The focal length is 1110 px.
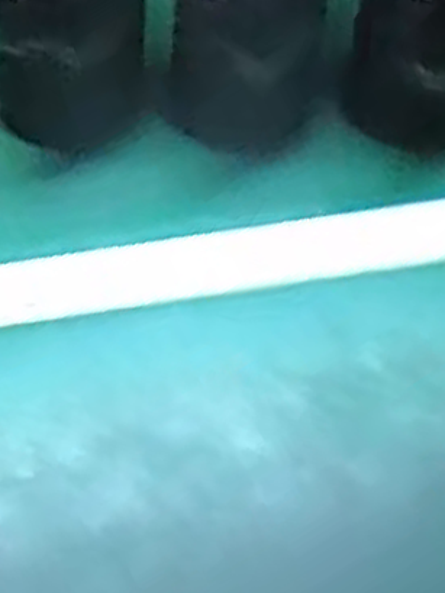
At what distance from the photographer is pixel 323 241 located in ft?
2.496

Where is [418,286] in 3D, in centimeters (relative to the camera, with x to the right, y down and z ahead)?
(12.7, -0.7, 74.2)

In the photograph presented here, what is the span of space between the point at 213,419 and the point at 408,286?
170 mm

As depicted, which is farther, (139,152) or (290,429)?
(139,152)

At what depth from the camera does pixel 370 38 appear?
0.790 metres

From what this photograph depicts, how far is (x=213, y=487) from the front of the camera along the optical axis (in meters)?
0.639

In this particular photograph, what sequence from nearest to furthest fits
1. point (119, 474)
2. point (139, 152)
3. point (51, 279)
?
1. point (119, 474)
2. point (51, 279)
3. point (139, 152)

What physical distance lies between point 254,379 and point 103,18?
0.337 metres

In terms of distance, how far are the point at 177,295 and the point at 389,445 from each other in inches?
6.59

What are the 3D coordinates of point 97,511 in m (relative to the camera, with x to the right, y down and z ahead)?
(-0.069, 0.118, 0.625)

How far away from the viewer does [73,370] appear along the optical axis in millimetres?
677

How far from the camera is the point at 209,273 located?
2.425 feet

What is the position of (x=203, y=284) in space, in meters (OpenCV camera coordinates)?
(-0.013, -0.008, 0.735)

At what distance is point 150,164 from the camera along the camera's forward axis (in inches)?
31.89

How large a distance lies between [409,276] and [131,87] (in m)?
0.269

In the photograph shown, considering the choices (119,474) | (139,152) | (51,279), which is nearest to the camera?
(119,474)

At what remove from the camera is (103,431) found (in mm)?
647

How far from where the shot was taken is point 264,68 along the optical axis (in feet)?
2.815

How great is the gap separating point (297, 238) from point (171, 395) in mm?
158

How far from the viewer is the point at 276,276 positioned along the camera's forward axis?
74.7 centimetres

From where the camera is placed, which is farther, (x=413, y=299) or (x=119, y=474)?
(x=413, y=299)

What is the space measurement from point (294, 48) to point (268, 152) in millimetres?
96

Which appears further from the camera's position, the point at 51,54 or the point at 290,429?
the point at 51,54
